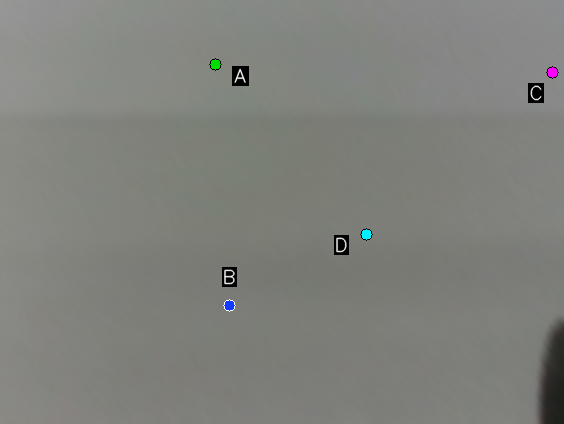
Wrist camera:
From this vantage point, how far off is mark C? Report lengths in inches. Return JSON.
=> {"value_in": 28.4}
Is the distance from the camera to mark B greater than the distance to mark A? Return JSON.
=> {"value": false}
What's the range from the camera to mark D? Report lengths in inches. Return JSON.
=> {"value_in": 24.8}
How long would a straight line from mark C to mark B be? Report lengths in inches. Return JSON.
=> {"value_in": 12.3}
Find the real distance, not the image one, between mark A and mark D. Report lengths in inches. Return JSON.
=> {"value_in": 6.4}
